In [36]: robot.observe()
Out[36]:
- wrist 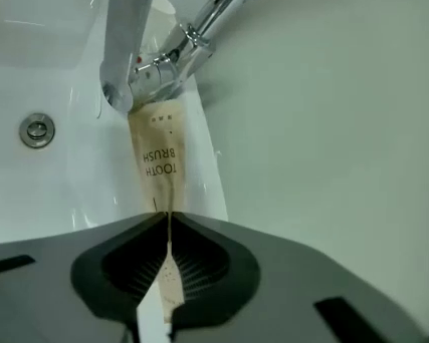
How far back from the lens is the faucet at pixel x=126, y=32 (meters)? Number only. 0.050
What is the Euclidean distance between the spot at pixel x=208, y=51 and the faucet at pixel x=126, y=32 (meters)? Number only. 0.083
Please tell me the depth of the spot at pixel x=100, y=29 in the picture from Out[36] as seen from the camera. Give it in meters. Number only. 0.147
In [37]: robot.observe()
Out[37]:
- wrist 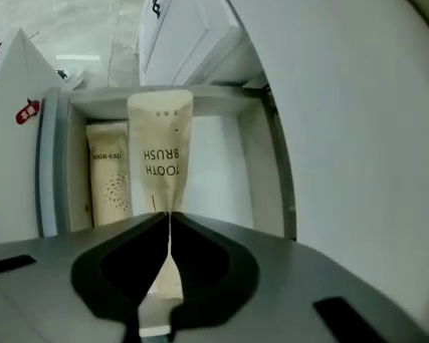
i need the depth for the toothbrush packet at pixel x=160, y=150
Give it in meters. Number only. 0.102
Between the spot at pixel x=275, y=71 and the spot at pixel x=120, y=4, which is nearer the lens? spot at pixel x=275, y=71
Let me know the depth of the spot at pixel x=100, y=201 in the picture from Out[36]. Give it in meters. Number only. 0.160
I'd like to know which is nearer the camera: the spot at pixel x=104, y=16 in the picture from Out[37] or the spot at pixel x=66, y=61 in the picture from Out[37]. spot at pixel x=66, y=61 in the picture from Out[37]
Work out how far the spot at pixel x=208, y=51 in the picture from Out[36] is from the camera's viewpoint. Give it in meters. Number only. 0.112
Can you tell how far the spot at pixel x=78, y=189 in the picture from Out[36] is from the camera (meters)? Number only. 0.172
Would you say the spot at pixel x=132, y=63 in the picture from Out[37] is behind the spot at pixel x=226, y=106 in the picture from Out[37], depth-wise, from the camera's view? yes
